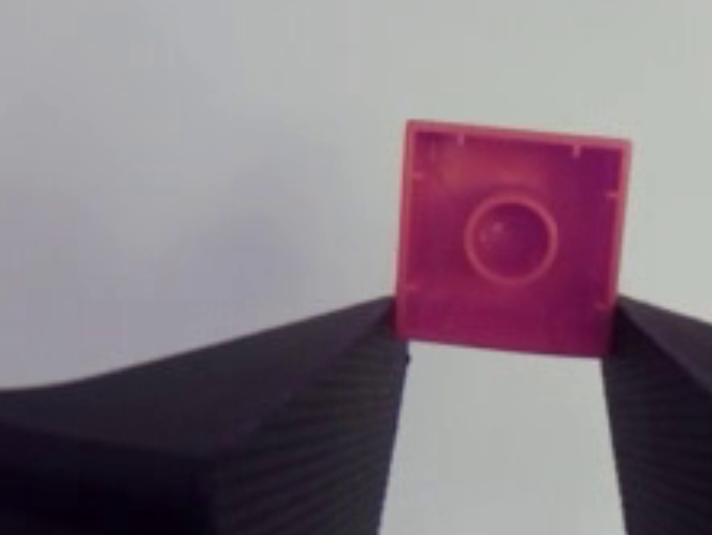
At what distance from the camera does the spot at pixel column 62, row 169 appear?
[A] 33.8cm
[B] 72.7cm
[A] 33.8cm
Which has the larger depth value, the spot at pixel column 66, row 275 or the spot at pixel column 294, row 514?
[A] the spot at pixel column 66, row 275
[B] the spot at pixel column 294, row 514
[A] the spot at pixel column 66, row 275
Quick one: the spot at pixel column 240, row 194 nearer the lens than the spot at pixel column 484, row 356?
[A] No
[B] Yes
[A] No
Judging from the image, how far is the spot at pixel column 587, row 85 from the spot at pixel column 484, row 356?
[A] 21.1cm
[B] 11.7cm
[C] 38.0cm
[B] 11.7cm
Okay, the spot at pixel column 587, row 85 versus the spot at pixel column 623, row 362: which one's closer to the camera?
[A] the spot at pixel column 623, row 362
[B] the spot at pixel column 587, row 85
[A] the spot at pixel column 623, row 362
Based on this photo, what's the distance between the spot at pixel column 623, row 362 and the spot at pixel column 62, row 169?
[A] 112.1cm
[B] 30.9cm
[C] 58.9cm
[B] 30.9cm
